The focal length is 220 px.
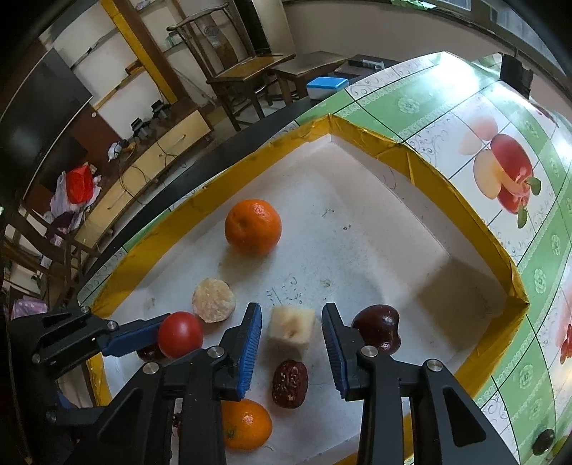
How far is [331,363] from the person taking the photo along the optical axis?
89 mm

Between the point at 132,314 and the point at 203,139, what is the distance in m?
1.619

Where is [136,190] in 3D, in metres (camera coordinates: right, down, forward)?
(-1.125, -0.467, 1.305)

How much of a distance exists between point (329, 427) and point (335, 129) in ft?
0.676

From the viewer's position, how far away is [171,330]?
112mm

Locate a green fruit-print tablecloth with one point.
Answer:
[501,118]

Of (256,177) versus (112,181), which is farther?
(112,181)

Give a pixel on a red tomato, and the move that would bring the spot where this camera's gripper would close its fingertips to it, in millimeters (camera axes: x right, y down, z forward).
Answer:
(181, 334), offset (-64, 11, -17)

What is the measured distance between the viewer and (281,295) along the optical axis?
14.0 cm

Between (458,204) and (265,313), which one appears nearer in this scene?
(458,204)

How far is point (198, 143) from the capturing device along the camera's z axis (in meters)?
1.395

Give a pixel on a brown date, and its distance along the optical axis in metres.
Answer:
(290, 383), 0.106 metres

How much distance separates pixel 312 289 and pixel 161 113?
176.1 centimetres

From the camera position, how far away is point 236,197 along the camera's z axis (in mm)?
159

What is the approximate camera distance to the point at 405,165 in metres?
0.111

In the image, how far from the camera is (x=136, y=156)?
116.1cm

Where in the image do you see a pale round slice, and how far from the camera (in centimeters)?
[213, 299], 13.5 centimeters

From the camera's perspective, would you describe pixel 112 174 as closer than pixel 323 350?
No

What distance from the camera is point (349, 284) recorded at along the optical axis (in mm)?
132

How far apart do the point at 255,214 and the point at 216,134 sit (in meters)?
1.688

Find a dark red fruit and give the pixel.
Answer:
(377, 331)

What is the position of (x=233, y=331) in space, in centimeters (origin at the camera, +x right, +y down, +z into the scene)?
(-2.5, 3.6, 9.5)
